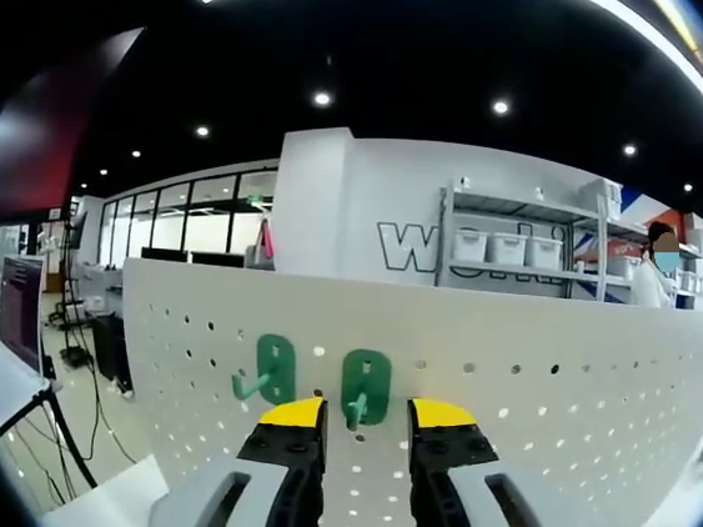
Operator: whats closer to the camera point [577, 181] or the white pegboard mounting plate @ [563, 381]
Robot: the white pegboard mounting plate @ [563, 381]
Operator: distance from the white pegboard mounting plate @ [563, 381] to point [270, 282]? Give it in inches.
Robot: 6.8 inches
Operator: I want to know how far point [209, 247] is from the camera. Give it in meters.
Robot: 3.570 meters
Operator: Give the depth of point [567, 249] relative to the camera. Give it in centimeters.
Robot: 207.8 centimeters
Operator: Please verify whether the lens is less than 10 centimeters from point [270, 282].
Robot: no
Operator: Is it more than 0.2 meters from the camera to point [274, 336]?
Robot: no
